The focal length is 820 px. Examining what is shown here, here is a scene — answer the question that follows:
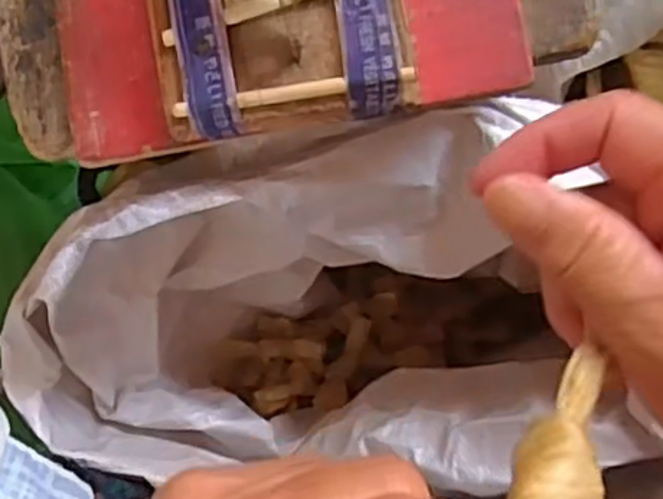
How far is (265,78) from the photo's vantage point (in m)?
0.28

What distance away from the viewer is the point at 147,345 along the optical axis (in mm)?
491

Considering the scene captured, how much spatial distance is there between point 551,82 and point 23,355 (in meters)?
0.33

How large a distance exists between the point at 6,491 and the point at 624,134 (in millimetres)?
320

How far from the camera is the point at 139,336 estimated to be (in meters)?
0.48

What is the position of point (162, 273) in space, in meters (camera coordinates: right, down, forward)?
(-0.099, 0.013, 0.470)

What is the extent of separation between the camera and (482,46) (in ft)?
0.96

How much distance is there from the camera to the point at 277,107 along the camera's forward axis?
27.9cm

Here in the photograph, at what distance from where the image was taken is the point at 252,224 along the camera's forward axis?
1.561 ft

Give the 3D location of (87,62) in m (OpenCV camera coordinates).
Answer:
(-0.092, -0.071, 0.297)

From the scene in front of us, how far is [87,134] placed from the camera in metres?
0.30

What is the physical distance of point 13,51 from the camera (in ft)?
1.02

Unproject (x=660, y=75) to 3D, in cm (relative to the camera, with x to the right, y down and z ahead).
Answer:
(21.9, -11.9, 57.5)

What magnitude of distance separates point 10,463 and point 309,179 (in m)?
0.20

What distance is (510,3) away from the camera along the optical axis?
0.29m

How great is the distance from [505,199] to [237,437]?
1.072 ft
